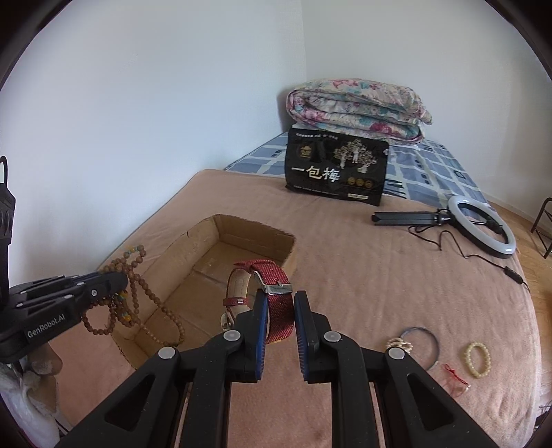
Query: For this image, determine the depth of the box @ (179, 255).
Result: It's 0.317 m away.
Query: If I'm looking through this camera, how far away is the folded quilt @ (359, 103)?
Result: Looks like 0.824 m.
Query: What's the camera depth reading for the point at (289, 171)?
Result: Its depth is about 0.483 m.
Query: Compare the depth of the point at (284, 388) and the black package @ (336, 172). Which is farther?
Result: That's the black package @ (336, 172).
